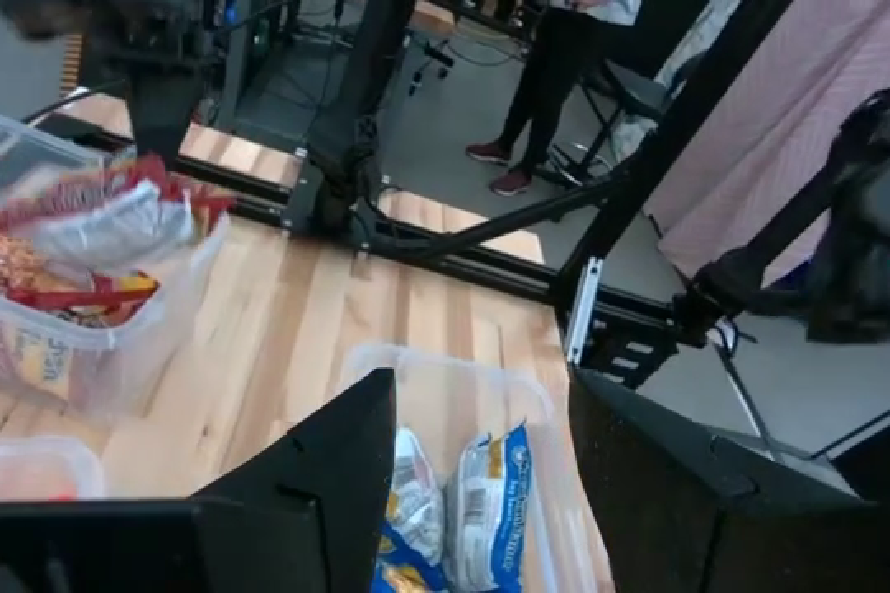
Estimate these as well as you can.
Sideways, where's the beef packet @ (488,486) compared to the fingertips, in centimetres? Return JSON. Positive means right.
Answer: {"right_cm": 3.6}
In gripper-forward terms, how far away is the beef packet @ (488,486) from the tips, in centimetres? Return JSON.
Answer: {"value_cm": 27.5}
